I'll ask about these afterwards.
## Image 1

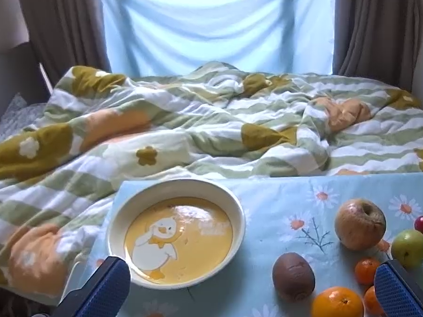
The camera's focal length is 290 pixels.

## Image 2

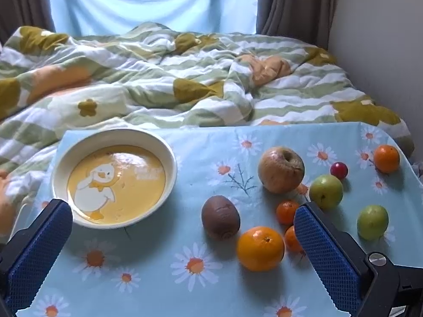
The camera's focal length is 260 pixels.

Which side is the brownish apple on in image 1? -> Right
